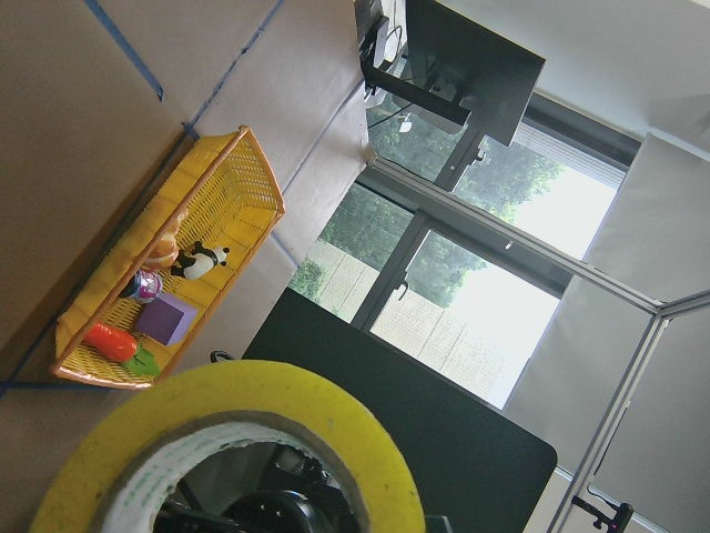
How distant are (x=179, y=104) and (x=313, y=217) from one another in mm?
724

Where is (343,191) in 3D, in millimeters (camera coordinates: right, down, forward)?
(-35, -227, 1502)

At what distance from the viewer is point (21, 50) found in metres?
0.44

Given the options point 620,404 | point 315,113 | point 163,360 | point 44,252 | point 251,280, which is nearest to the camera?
point 44,252

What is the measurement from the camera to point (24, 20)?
0.43m

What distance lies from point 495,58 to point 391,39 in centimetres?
45.5

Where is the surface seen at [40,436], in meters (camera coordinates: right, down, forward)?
(-0.469, 0.249, 0.765)

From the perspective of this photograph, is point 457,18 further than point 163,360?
Yes

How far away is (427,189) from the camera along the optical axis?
1502 millimetres

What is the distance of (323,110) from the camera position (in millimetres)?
1078

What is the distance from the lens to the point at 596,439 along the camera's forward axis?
1.33m

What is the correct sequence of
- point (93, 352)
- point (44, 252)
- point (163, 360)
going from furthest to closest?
point (163, 360) → point (93, 352) → point (44, 252)

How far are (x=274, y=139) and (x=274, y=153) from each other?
0.125 ft

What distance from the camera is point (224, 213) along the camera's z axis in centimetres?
90.3

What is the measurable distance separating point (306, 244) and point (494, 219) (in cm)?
54.6

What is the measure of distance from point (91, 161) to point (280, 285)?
2.838ft

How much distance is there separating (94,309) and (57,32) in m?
0.32

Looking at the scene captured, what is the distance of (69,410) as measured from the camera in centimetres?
79.7

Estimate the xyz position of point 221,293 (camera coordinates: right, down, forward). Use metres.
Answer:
(-0.238, 0.043, 0.914)

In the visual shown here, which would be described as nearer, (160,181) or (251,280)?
(160,181)

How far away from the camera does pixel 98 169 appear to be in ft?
1.95

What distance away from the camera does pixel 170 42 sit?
592mm
